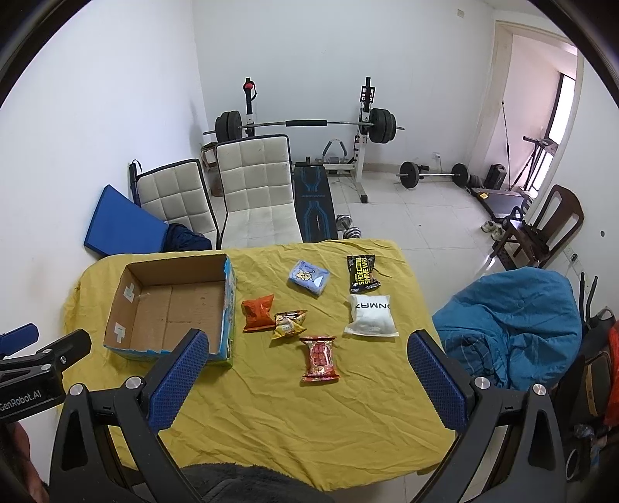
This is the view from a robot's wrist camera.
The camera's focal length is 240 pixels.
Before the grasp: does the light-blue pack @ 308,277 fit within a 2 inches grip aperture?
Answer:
nope
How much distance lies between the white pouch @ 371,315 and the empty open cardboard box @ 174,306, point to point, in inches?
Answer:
20.2 inches
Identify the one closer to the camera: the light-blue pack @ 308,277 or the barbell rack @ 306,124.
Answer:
the light-blue pack
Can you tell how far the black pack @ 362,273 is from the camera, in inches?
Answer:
25.3 inches
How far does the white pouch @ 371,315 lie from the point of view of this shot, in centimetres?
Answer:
52.4 centimetres
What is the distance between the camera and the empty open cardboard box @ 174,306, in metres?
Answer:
0.573 metres
